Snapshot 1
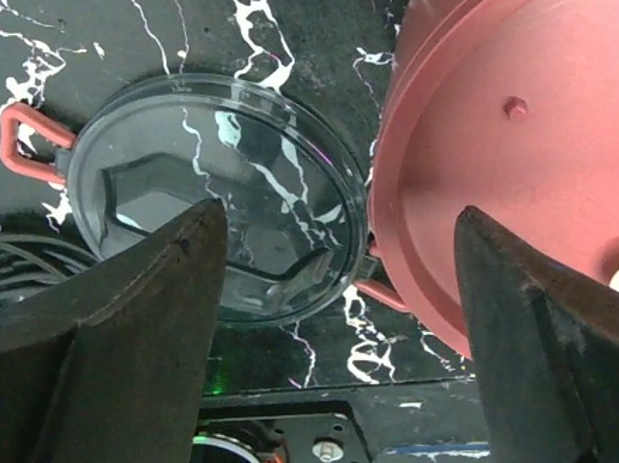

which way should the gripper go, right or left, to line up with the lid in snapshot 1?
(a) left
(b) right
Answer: a
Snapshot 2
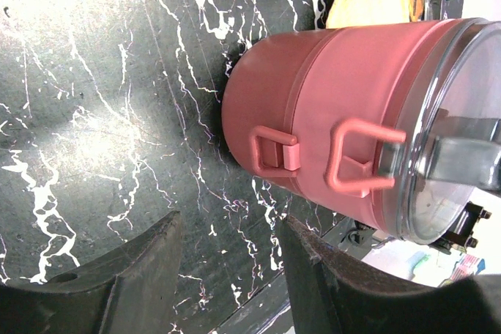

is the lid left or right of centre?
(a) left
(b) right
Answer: b
